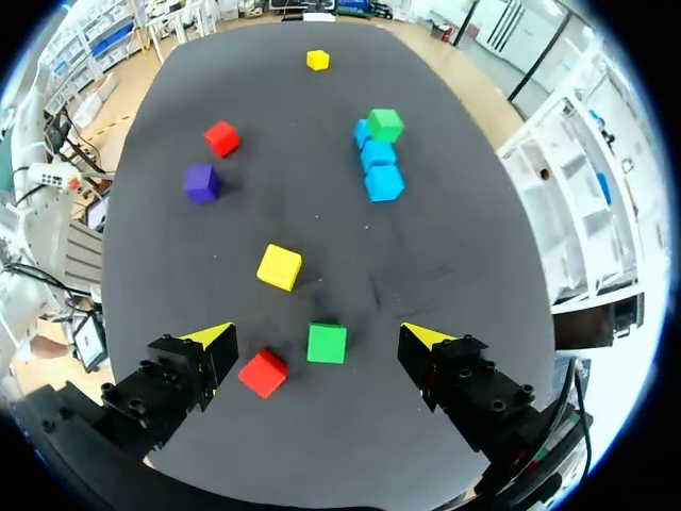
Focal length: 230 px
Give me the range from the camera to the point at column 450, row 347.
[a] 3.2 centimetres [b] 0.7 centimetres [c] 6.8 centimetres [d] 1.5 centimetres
c
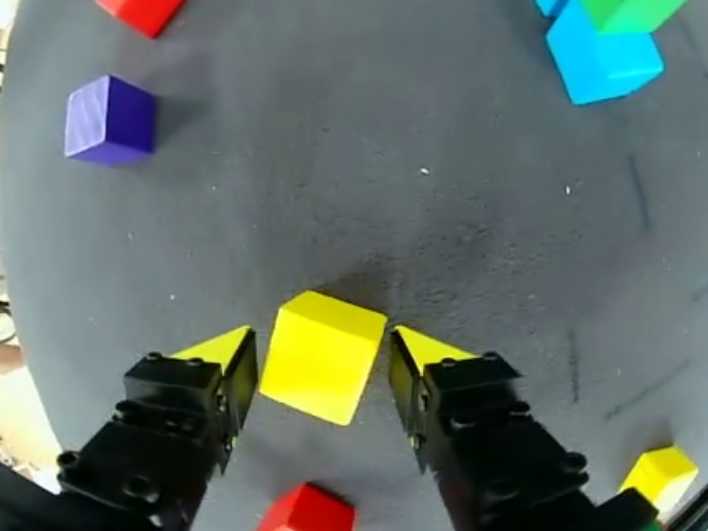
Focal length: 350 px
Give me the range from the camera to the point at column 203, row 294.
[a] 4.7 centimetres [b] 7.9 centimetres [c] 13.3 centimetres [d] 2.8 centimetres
c
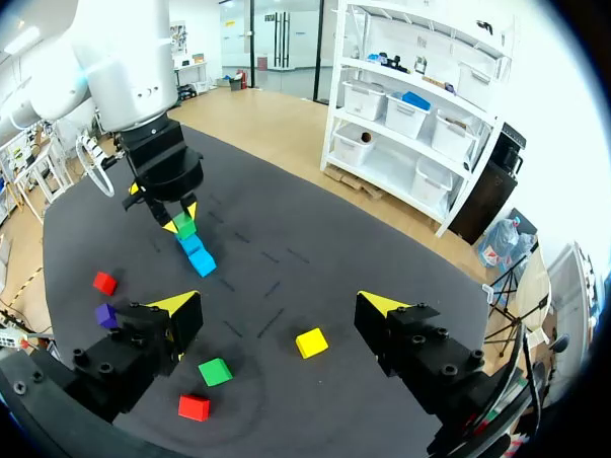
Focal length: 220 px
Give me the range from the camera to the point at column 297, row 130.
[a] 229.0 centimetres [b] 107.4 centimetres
a
